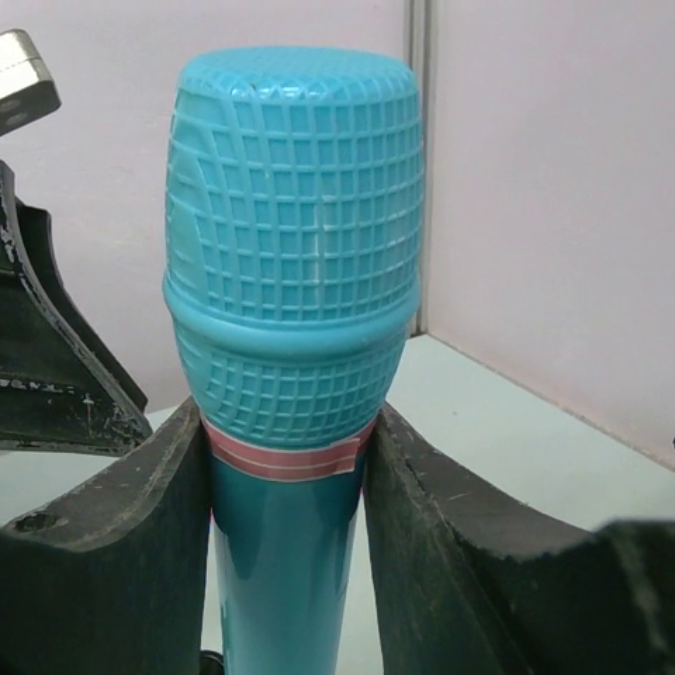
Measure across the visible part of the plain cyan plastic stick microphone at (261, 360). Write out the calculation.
Actual size ≈ 3.7 cm
Edge pixels: (181, 358), (397, 364)
Size in pixels = √((397 - 181)² + (364 - 358)²) = 216 px
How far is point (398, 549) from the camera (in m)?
0.095
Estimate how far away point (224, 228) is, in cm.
8.5
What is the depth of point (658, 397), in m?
0.614
